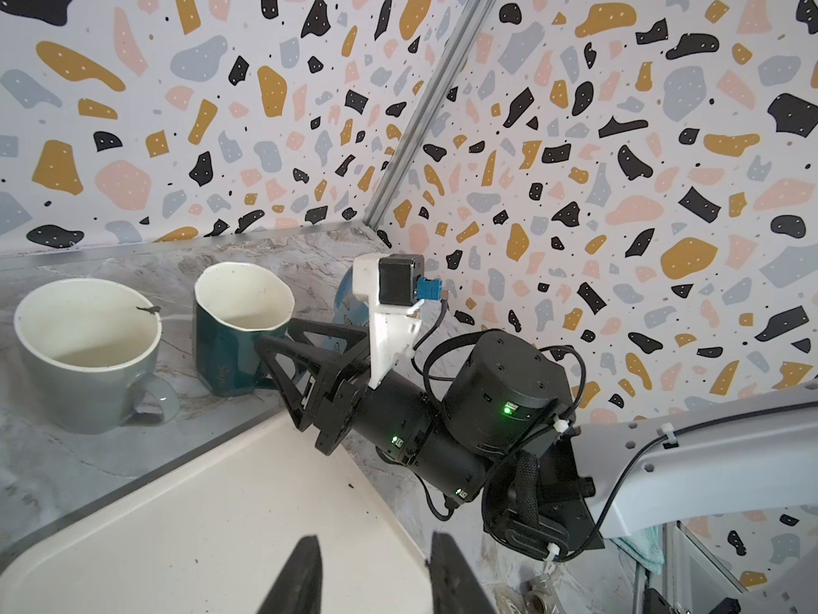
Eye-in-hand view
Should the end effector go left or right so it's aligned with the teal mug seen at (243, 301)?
left
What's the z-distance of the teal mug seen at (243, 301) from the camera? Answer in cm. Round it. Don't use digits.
thirty-six centimetres
